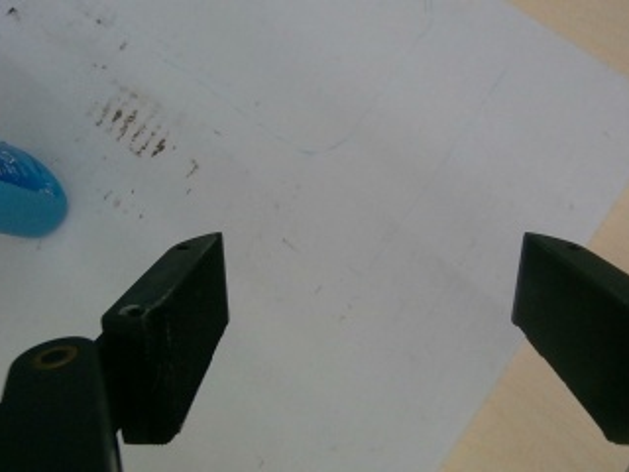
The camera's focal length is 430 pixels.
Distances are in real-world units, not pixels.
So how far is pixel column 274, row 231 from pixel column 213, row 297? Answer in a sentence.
Taking depth into account, pixel column 274, row 231 and pixel column 213, row 297 are 9.2 inches apart.

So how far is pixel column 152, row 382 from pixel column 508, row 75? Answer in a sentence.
Taking depth into account, pixel column 152, row 382 and pixel column 508, row 75 are 14.0 inches apart.

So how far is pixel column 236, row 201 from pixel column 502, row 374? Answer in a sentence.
Taking depth into account, pixel column 236, row 201 and pixel column 502, row 374 are 9.3 inches apart.

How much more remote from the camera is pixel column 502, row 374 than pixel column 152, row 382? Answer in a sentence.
Behind pixel column 152, row 382, at a greater camera distance, sits pixel column 502, row 374, by 9.3 inches.

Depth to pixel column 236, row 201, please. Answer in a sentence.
From the lens, pixel column 236, row 201 is about 13.1 inches away.

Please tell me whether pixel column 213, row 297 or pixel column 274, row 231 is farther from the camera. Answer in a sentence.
Seen from the camera, of pixel column 213, row 297 and pixel column 274, row 231 the further one is pixel column 274, row 231.

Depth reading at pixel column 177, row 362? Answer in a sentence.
The photo places pixel column 177, row 362 at a depth of 3.0 inches.

